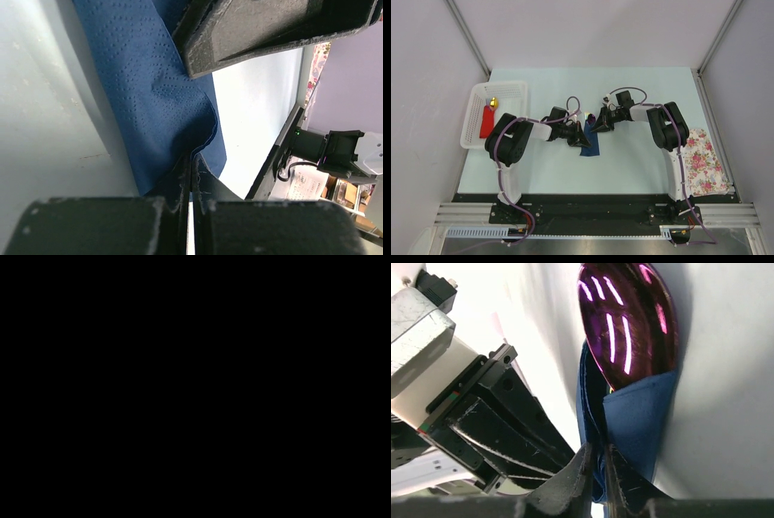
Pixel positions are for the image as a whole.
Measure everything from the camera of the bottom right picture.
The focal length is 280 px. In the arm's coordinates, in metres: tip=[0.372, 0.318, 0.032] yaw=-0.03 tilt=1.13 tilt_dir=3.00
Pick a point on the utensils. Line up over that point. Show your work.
Utensils: at (630, 315)
Where the gripper would land: (600, 445)
Error right in the picture ≈ 0.008 m
Error up in the picture ≈ 0.076 m
Picture right, in the arm's axes = (cos(yaw), sin(yaw)) = (cos(-0.03), sin(-0.03)) = (1.000, -0.030)
Picture up, in the arm's axes = (-sin(yaw), cos(yaw)) = (0.030, 1.000)
Move = error right * picture right + error up * picture up = 0.008 * (1.000, -0.030) + 0.076 * (0.030, 1.000) = (0.010, 0.076) m
Target = tip + move = (0.372, 0.318) + (0.010, 0.076) = (0.382, 0.394) m
Distance to move = sqrt(0.010^2 + 0.076^2) = 0.077 m
Lined up to begin with (within 0.02 m)? 0.077 >= 0.02, so no
